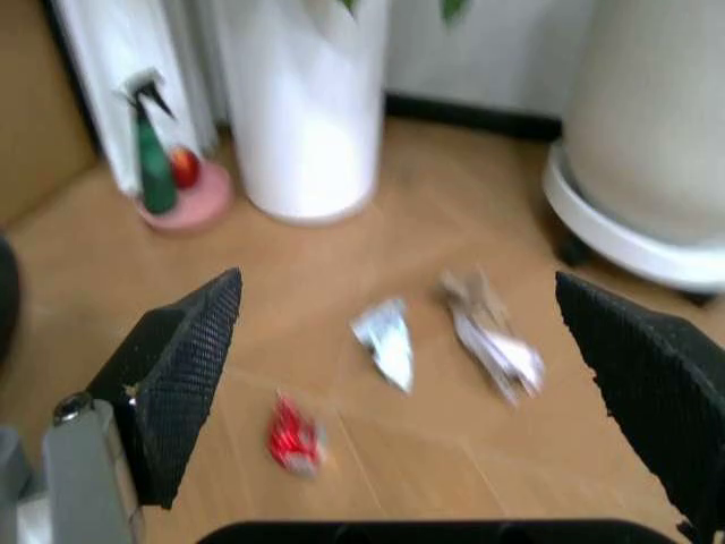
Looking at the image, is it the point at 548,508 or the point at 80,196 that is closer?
the point at 548,508

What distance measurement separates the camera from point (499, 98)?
110.0 cm

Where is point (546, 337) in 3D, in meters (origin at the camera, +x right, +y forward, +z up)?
(0.341, 0.661, -0.081)

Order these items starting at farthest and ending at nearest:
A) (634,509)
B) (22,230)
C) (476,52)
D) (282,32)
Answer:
(476,52) > (22,230) > (282,32) > (634,509)

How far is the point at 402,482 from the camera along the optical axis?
0.509 meters

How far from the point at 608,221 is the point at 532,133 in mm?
489

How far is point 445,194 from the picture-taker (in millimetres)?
927

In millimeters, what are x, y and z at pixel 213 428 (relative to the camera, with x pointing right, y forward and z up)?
(-217, 553, -171)

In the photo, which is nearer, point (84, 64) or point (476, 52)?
point (84, 64)

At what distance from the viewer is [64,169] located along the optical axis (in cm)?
90.0

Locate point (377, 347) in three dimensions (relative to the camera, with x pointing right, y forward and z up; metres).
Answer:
(0.033, 0.607, -0.087)

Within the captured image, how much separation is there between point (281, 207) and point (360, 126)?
0.222 metres

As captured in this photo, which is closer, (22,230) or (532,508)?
(532,508)

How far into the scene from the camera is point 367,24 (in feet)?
2.220

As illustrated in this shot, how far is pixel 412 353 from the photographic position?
0.636m

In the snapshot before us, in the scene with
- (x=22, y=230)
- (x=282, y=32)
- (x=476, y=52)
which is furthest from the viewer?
(x=476, y=52)

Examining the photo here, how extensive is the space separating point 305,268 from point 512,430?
44.1cm

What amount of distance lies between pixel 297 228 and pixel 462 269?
0.369 metres

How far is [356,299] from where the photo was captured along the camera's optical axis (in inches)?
28.00

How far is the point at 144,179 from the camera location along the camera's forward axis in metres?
0.809

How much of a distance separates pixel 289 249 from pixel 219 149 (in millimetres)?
422

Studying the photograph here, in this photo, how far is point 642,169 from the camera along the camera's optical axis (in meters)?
0.614

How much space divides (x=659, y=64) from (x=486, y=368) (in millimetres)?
441
